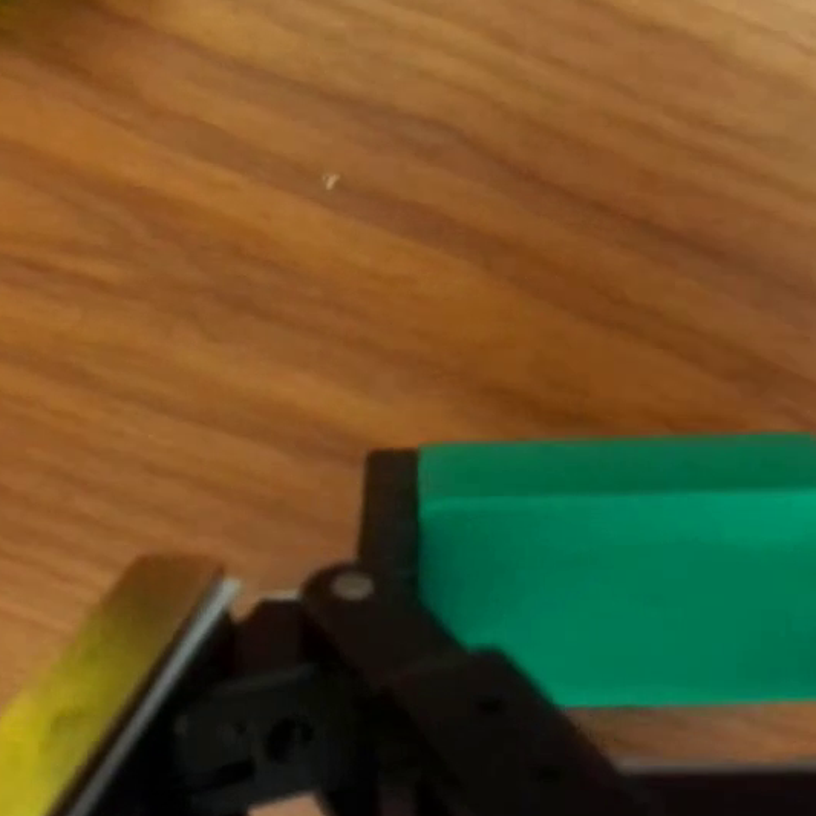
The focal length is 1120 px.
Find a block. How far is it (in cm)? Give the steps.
Location: (659, 585)
Opposite edges: (654, 437), (661, 707)
Size in pixels = √((661 − 654)² + (707 − 437)²) = 270 px
True size ≈ 3.7 cm
Distance from the camera = focal length × true size ÷ size in pixels = 1120 × 3.7 ÷ 270 = 15.3 cm
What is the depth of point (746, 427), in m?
0.189
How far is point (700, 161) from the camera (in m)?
0.180
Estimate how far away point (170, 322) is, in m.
0.193
